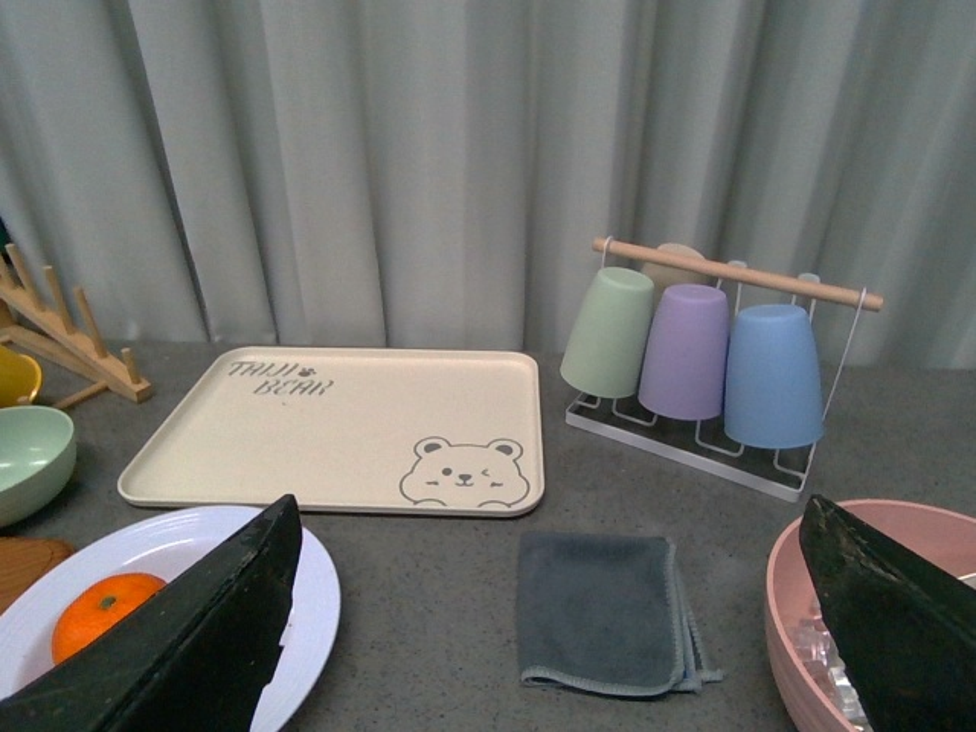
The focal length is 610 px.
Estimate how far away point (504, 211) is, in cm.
69.2
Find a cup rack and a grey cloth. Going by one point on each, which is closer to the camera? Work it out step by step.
Cup rack: pixel (778, 473), depth ≈ 56.2 cm
Grey cloth: pixel (604, 618), depth ≈ 42.2 cm
Depths: 42.2 < 56.2
Closer: grey cloth
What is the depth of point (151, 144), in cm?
68.0
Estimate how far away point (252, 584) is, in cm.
8.2
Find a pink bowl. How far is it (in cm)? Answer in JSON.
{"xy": [940, 534], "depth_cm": 38.8}
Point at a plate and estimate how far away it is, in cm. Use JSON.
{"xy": [163, 545], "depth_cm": 45.1}
